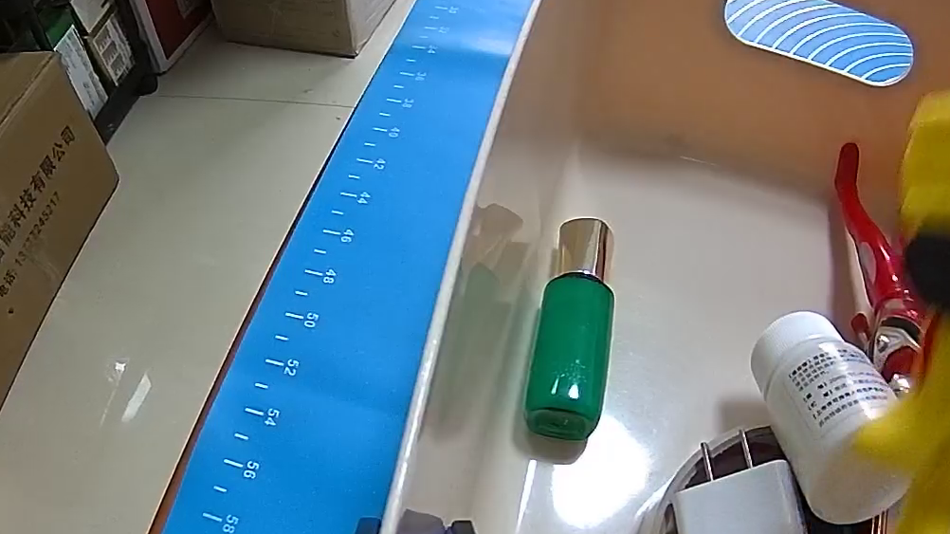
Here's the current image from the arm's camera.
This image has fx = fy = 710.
Determine whether the white bottle at (831, 404) must move left or right to become horizontally centred in the image. Return JSON.
=> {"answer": "left"}
Given the green bottle at (570, 347), is the white bottle at (831, 404) left or right of it in the image? Return JSON.
=> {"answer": "right"}
Would the robot find the green bottle at (570, 347) too wide for its fingers, which open to 50 mm? Return JSON.
=> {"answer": false}
